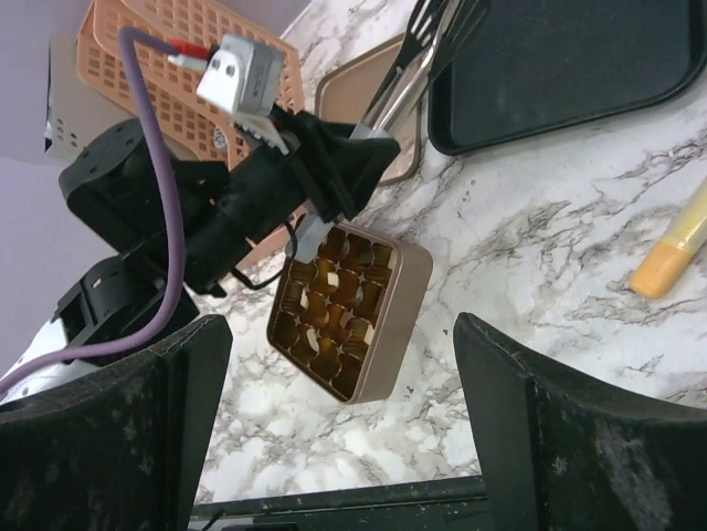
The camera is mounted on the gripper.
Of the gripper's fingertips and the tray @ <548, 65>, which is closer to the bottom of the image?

The gripper's fingertips

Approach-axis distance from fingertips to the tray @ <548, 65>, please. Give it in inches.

12.7 in

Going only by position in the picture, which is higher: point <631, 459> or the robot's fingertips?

The robot's fingertips

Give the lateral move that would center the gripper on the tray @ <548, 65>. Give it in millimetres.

Right: 187 mm

